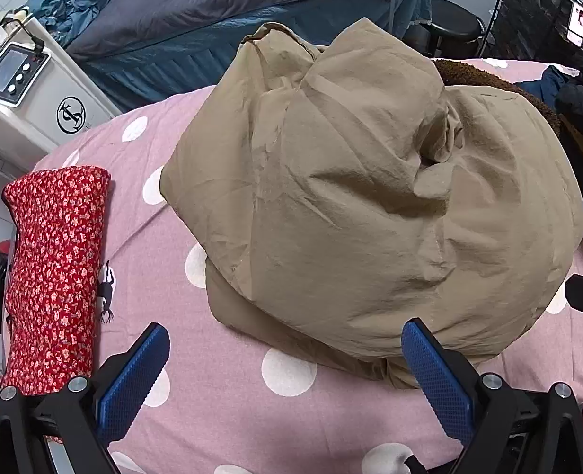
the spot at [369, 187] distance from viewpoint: 12.9cm
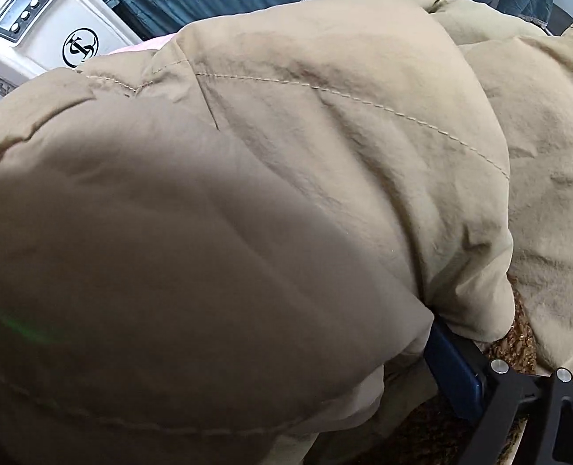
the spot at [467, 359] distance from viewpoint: 7.0cm
